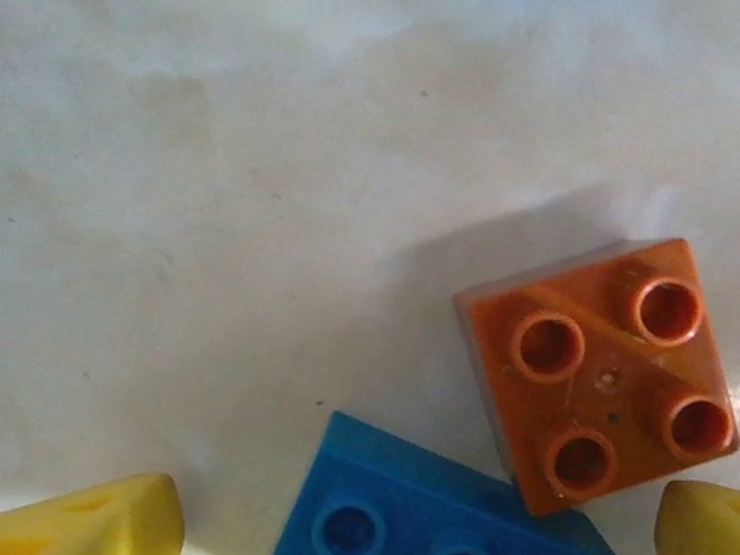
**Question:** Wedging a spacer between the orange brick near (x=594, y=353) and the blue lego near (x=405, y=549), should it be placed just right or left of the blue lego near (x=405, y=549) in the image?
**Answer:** right

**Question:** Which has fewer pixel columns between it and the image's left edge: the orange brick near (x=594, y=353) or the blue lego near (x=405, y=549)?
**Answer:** the blue lego

